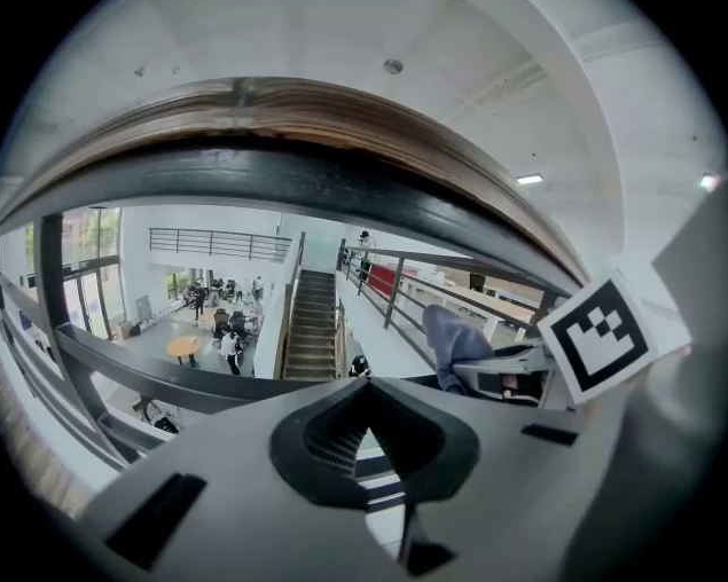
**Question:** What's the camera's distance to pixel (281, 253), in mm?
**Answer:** About 5694 millimeters.

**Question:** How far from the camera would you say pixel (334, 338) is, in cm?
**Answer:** About 448.6 centimeters.

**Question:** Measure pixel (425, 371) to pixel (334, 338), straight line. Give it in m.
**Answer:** Roughly 3.485 meters.

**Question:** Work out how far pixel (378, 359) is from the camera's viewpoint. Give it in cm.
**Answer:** Maybe 182.2 centimeters.

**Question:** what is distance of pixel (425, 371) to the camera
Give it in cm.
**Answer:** 130.9 centimeters from the camera.

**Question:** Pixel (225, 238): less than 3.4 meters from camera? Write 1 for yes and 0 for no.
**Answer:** 0

